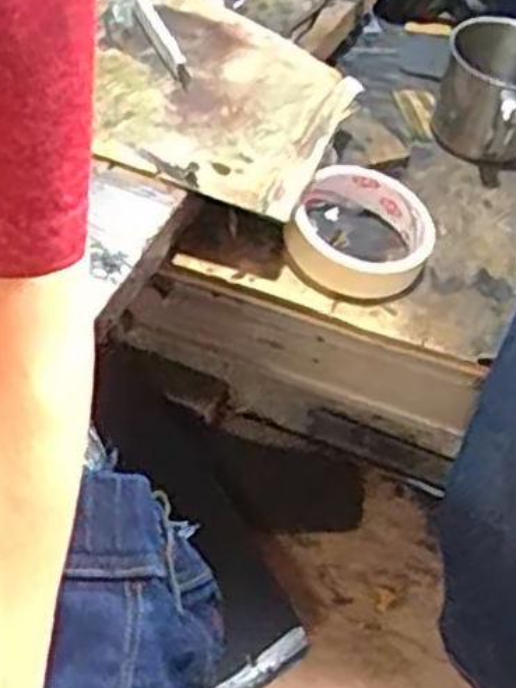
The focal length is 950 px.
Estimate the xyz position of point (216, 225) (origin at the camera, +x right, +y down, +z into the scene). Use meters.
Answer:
(-0.027, -0.076, 0.608)

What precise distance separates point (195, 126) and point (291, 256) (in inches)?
3.98

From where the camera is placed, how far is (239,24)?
2.153 ft

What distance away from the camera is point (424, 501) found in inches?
55.63

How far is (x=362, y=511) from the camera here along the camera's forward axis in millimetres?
1446

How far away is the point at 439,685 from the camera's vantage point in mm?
1292

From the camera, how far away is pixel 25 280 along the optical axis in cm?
29.2

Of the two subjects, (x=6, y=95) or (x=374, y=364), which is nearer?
(x=6, y=95)

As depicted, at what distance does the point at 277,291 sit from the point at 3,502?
296mm

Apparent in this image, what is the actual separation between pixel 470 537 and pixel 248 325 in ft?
0.659

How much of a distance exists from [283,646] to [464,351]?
2.508 ft

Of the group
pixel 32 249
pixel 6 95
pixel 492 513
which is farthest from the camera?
pixel 492 513

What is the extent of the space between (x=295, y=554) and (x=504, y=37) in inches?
34.62

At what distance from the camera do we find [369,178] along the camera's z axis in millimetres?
603

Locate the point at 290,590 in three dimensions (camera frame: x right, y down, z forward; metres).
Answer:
(0.046, 0.345, 1.346)

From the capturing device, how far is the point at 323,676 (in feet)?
4.209

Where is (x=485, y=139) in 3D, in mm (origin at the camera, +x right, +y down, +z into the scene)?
(162, -145, 663)

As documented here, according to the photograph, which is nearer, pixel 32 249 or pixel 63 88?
pixel 63 88

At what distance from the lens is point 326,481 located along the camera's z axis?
1470mm

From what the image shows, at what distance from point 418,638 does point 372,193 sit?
89.0 centimetres

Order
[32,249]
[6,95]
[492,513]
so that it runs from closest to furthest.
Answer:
[6,95] < [32,249] < [492,513]

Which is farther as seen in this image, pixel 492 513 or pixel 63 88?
pixel 492 513

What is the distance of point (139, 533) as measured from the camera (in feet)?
1.380
